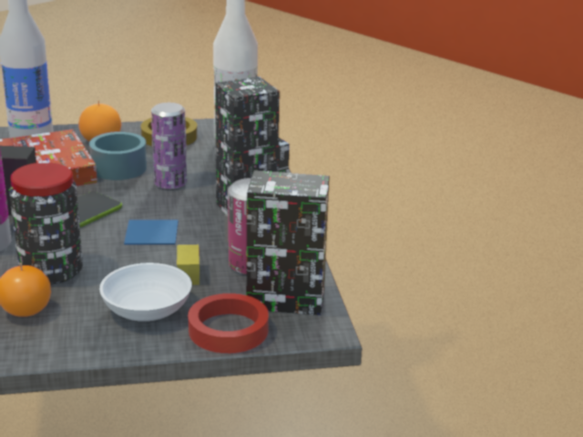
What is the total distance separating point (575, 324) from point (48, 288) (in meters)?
1.525

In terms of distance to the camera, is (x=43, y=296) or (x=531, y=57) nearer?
(x=43, y=296)

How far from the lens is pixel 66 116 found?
3526 mm

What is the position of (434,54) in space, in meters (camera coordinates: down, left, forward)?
(-0.702, -0.608, 4.245)

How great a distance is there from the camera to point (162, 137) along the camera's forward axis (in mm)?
1567

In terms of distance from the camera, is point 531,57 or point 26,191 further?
point 531,57

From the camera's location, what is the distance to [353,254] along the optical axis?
2.691m

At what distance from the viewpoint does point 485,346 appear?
7.600 ft

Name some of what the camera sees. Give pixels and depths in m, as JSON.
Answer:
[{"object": "box", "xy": [244, 132], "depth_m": 1.456}, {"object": "jar", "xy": [46, 220], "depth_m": 1.294}]

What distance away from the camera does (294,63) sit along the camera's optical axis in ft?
13.505

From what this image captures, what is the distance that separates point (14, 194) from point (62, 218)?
0.069m

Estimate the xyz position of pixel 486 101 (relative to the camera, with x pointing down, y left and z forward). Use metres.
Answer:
(-0.443, -0.740, 3.768)

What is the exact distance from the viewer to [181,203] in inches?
61.84

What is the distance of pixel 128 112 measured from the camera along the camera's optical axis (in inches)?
140.94

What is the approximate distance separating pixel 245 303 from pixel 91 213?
0.362 m

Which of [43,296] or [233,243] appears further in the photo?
[233,243]

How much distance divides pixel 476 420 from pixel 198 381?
1.972 ft

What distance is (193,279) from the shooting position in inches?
53.05
